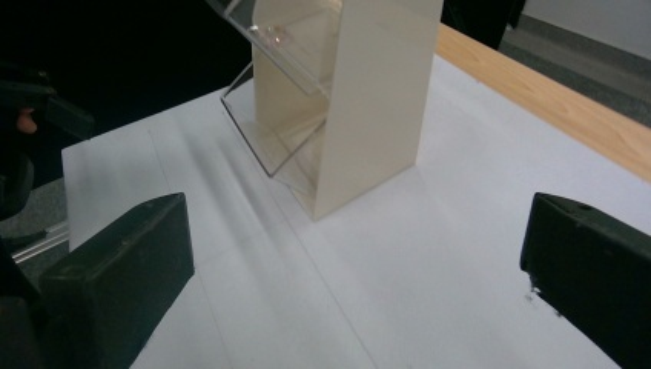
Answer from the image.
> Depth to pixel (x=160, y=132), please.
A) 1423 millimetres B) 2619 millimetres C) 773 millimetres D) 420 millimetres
D
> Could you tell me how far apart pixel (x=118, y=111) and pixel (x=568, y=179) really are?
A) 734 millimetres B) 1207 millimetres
B
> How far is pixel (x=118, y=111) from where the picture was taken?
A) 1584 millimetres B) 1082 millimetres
B
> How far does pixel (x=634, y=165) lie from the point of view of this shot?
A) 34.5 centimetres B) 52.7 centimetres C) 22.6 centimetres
A
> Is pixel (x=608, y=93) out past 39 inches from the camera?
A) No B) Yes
B
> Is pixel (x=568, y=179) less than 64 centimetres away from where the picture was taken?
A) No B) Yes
B
